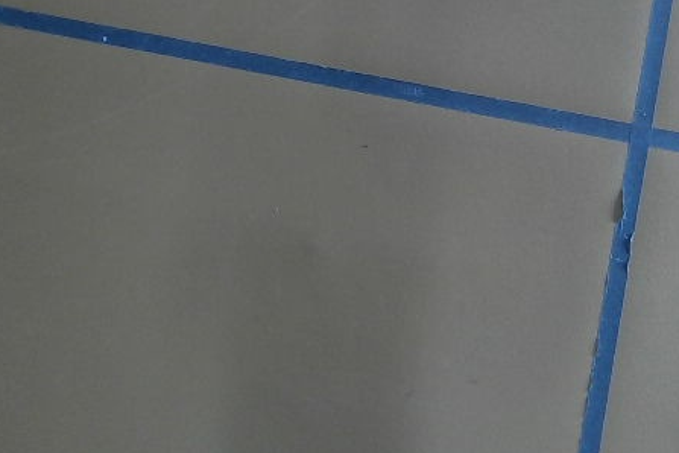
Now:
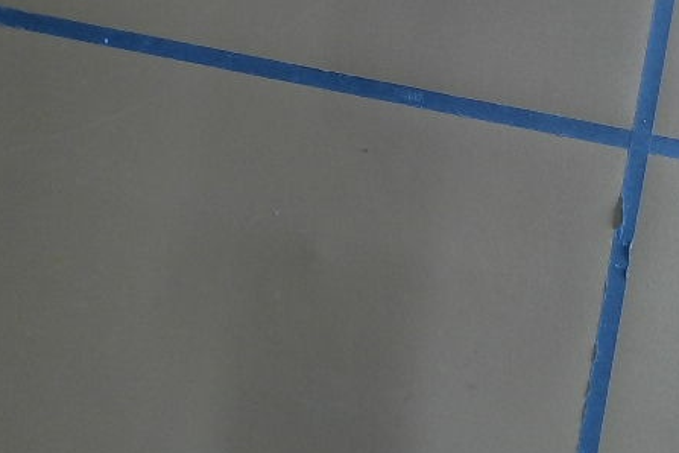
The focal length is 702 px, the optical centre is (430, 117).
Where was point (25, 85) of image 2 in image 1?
[24, 84]
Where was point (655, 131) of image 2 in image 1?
[655, 124]
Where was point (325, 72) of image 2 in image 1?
[325, 68]
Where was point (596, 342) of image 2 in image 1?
[597, 336]
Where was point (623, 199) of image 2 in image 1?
[624, 193]
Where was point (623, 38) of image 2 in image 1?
[623, 32]
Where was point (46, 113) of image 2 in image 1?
[46, 111]
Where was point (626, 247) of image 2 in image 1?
[627, 240]
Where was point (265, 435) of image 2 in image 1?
[267, 431]
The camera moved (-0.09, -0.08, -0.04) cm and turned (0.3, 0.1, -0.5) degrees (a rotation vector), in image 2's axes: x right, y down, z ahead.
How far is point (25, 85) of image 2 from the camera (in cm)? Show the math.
In image 1: (24, 84)
Lens distortion: small
Corrected for the turn = (24, 84) rotated by (-0.3, -0.1, 0.5) degrees = (23, 84)
Parallax in x = 23 − 25 = -2 px, too small to triangulate
Depth by eye ≈ 37.8 cm
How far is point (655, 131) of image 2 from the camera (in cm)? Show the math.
In image 1: (655, 124)
Lens distortion: small
Corrected for the turn = (655, 124) rotated by (-0.3, -0.1, 0.5) degrees = (654, 130)
Parallax in x = 654 − 655 = -1 px, too small to triangulate
Depth by eye ≈ 37.1 cm
